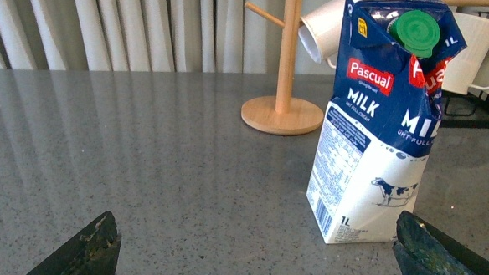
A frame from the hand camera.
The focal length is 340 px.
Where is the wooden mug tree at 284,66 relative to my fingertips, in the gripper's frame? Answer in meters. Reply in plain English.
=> The gripper should go 0.083 metres right, 0.072 metres down and 0.399 metres forward.
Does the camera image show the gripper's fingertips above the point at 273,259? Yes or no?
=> Yes.
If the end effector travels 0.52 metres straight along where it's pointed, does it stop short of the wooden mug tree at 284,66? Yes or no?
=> No
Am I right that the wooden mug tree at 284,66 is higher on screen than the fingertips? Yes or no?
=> Yes.
